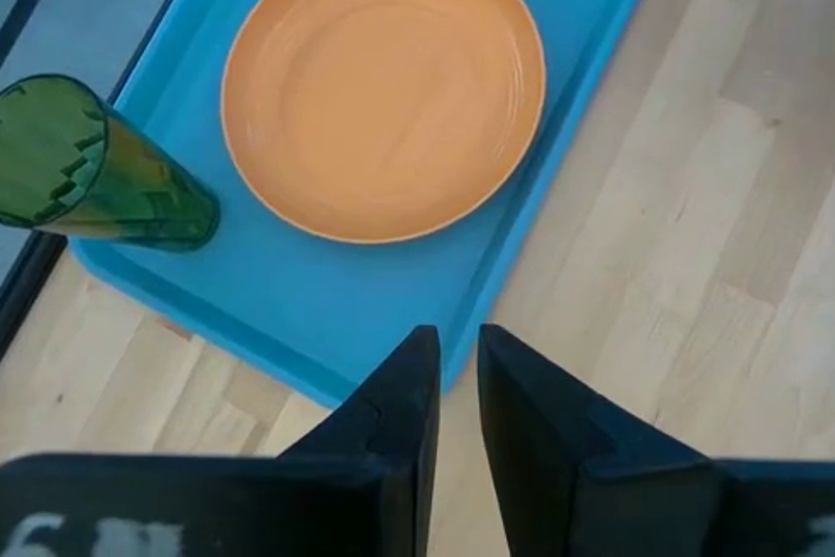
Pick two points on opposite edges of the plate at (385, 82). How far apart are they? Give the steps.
Actual size ≈ 24.8 cm
Edge pixels: (222, 95), (544, 95)
Apparent size = 544 − 222 = 322 px
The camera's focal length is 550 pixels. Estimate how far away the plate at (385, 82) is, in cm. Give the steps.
Depth = focal length × actual size / apparent size = 550 × 24.8 / 322 = 42.4 cm
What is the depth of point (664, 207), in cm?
39.8
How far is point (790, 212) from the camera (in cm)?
38.4
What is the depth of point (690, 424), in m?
0.37
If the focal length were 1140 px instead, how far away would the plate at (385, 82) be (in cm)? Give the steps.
Depth = focal length × actual size / apparent size = 1140 × 24.8 / 322 = 87.8 cm
